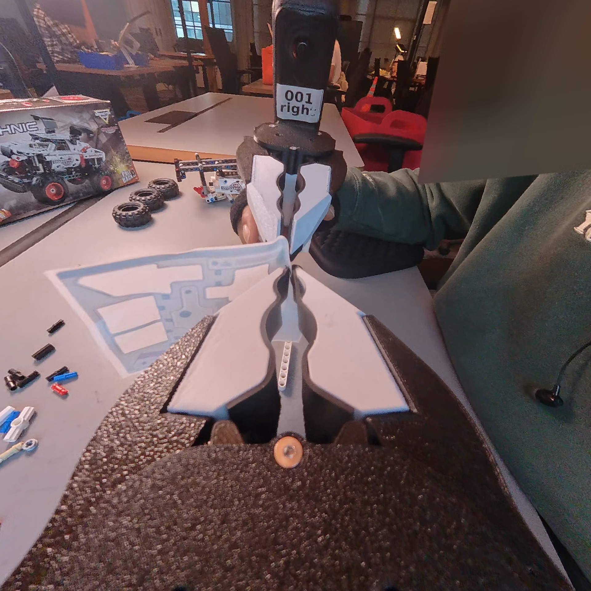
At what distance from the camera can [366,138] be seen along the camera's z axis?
0.843 meters

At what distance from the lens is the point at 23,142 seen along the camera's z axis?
379mm

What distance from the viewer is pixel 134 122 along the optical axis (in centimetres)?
80.2

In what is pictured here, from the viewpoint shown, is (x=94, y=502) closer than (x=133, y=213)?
Yes

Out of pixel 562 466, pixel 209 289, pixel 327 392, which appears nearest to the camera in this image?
pixel 327 392

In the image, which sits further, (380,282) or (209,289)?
(380,282)

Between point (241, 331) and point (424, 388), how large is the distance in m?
0.061

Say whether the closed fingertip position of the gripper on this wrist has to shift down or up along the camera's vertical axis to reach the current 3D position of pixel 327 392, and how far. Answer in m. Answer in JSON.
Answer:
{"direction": "down", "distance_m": 0.041}

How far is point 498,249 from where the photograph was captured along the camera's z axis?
248 mm

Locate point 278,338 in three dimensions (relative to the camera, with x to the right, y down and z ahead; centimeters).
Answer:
(-1.2, 3.1, 18.0)

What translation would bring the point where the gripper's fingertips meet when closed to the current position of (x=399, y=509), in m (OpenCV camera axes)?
(0.019, 0.053, -0.108)

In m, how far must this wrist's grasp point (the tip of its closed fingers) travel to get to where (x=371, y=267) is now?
0.236

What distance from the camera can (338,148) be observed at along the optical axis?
749 mm

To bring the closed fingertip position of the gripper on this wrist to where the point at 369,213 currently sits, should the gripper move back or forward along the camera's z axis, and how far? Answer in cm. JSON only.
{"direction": "forward", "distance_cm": 18.4}

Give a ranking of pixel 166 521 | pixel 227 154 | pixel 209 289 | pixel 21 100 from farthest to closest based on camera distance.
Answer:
pixel 227 154, pixel 21 100, pixel 209 289, pixel 166 521

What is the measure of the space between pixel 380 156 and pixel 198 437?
1.092m

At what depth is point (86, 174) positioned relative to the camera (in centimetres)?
46.0

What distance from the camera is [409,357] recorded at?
79 mm

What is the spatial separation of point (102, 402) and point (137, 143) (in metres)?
0.686

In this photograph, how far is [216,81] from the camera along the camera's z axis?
4106mm

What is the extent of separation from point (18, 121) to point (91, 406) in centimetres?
45.3

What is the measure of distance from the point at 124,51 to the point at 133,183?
3268 mm

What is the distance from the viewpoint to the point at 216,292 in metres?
0.141

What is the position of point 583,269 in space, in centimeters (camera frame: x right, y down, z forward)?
(20.9, -1.9, 18.0)

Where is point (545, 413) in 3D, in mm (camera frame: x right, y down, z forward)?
(188, 89, 186)

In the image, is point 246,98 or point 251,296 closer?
point 251,296

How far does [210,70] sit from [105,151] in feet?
16.528
